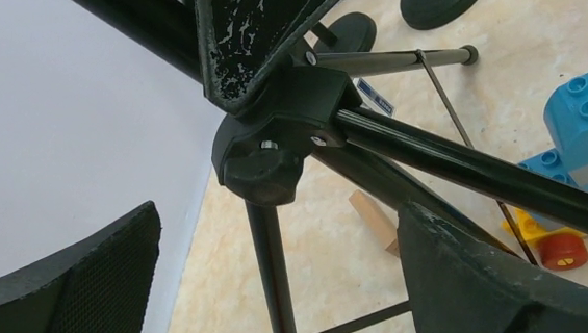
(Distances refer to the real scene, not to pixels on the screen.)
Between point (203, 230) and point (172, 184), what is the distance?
105mm

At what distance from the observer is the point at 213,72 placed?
0.142 meters

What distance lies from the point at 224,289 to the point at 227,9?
48.2 centimetres

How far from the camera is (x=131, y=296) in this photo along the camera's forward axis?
0.388ft

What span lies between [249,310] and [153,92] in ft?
1.358

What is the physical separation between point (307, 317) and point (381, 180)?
0.283 m

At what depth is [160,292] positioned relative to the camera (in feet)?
2.142

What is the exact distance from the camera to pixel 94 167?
0.647m

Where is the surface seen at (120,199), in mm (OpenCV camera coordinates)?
(-259, 49, 662)

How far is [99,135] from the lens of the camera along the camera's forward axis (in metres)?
0.663

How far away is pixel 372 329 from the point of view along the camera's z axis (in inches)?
15.19

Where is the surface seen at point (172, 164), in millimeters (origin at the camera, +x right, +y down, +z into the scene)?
(-201, -3, 736)

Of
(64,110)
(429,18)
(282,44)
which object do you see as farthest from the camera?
(64,110)

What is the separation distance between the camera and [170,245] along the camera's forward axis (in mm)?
690

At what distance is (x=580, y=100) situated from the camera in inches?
8.65

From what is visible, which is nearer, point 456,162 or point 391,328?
point 456,162

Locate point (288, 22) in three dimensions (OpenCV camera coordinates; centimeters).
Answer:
(-0.2, -4.6, 14.4)

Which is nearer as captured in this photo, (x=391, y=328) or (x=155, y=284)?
(x=391, y=328)

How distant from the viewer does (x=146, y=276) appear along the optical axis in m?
0.132

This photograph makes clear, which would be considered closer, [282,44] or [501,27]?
[282,44]

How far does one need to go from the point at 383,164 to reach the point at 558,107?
4.06 inches

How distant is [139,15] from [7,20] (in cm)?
60.9

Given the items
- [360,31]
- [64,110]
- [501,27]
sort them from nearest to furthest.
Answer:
[501,27] → [360,31] → [64,110]
